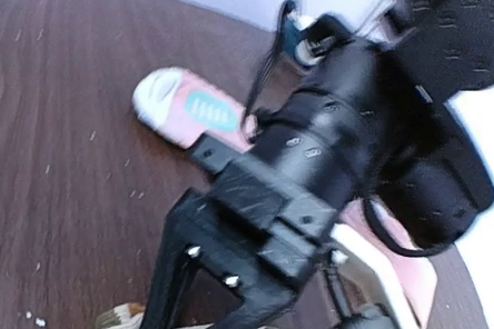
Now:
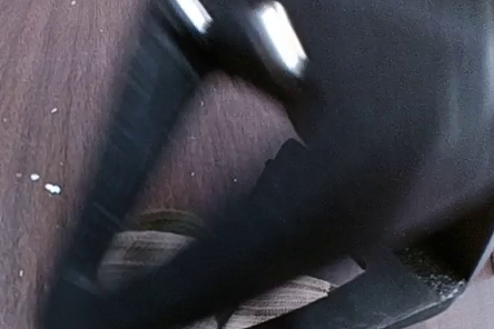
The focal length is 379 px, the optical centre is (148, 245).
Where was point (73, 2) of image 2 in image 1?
[48, 168]
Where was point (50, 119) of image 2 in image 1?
[36, 273]
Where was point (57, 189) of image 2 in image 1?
[43, 323]
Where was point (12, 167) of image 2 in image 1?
[14, 308]
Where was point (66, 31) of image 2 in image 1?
[43, 198]
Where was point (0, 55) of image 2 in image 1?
out of view
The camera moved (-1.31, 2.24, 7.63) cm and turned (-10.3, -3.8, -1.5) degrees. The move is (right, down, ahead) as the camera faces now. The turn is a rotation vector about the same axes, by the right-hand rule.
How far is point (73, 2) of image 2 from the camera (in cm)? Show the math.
Same point in image 1: (48, 168)
Lens distortion: too large to triangulate
Depth ≈ 15.2 cm
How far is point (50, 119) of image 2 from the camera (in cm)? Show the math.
Same point in image 1: (36, 273)
Lens distortion: too large to triangulate
Depth ≈ 12.6 cm
